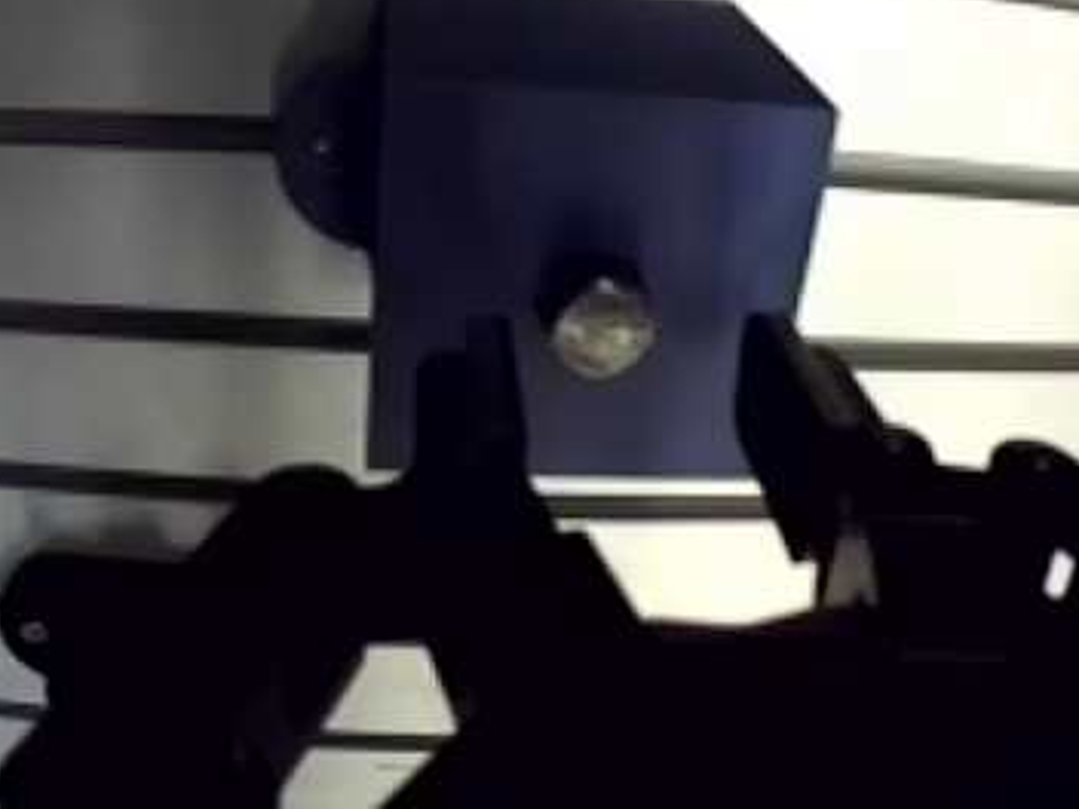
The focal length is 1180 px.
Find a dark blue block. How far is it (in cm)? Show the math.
Position in the image: (605, 127)
Edges: (376, 225), (811, 238)
Span in pixels = sqrt((811 - 376)**2 + (238 - 225)**2) = 435 px
True span ~ 7.3 cm
Depth = focal length * true span / span in pixels = 1180 * 7.3 / 435 = 19.8 cm
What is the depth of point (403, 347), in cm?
19.8
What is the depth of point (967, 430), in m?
0.296
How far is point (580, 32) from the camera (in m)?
0.213
